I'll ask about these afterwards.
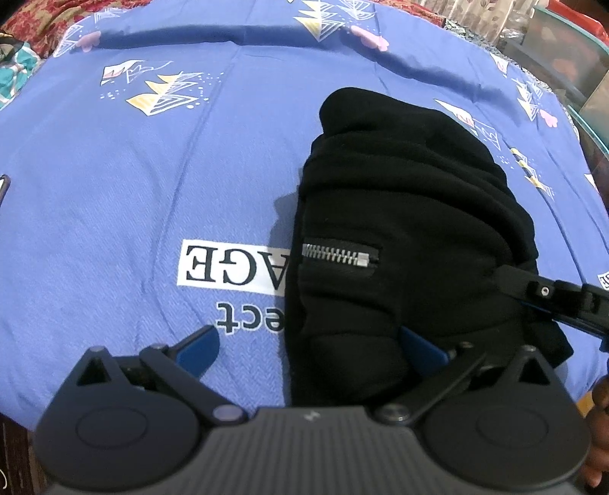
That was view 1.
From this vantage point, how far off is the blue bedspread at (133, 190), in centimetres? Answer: Approximately 18.1 centimeters
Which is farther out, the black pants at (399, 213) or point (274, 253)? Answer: Point (274, 253)
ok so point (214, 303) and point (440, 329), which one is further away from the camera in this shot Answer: Point (214, 303)
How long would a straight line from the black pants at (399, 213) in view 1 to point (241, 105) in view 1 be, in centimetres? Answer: Approximately 23.7 centimeters
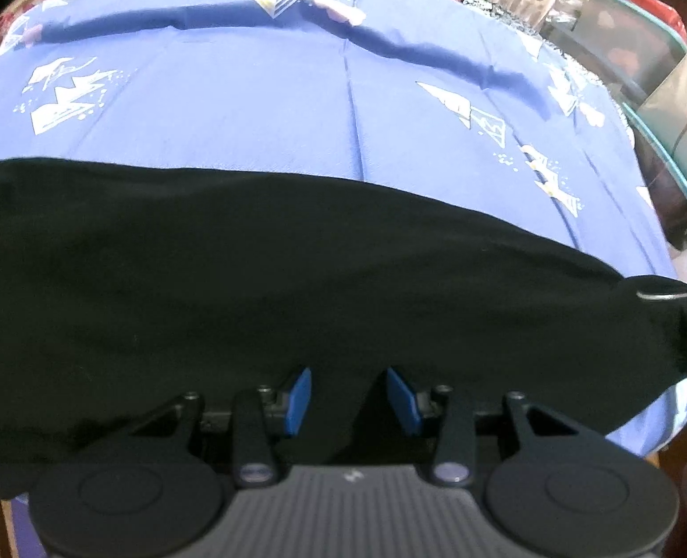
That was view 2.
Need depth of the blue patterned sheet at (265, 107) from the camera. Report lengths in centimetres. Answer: Approximately 28.1 centimeters
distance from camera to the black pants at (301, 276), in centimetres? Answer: Approximately 16.6 centimeters
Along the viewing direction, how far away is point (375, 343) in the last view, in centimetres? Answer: Approximately 15.8 centimeters
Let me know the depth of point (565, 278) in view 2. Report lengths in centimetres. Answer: Approximately 21.1 centimeters
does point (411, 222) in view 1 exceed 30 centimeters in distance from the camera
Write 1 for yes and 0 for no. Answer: 0
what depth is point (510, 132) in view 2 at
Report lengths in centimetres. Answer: Approximately 41.2 centimeters
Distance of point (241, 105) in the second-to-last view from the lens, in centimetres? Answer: Approximately 27.1 centimeters
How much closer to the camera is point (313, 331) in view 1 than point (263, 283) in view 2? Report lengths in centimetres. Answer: 2.9 centimeters
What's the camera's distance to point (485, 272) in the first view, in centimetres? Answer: Approximately 13.9 centimeters
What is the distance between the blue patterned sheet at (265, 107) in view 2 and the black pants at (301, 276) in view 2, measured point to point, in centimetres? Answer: Approximately 20.6 centimeters
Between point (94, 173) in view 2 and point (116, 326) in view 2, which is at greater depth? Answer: Point (94, 173) in view 2
